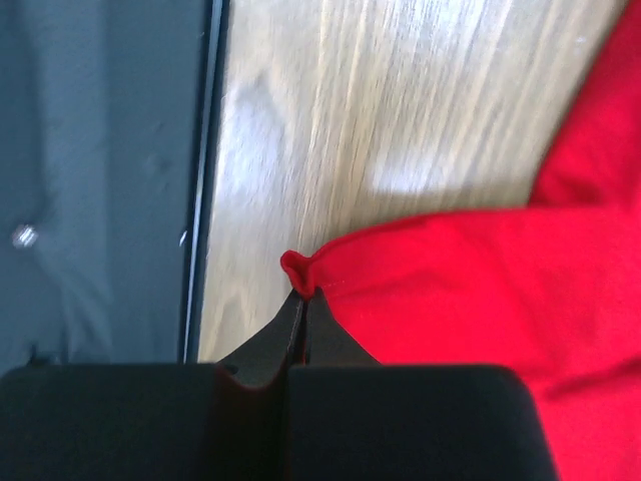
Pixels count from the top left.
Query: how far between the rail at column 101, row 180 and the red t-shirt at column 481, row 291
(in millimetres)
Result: Just about 184 millimetres.
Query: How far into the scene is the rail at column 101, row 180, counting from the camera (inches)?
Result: About 7.0 inches from the camera.
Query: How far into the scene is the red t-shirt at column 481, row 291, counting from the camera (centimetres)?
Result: Close to 18.7 centimetres.
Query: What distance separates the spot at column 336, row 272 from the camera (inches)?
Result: The depth is 7.1 inches.
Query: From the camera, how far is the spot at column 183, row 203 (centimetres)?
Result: Its depth is about 18.1 centimetres.
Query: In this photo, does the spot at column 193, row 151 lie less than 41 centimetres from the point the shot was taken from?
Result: yes
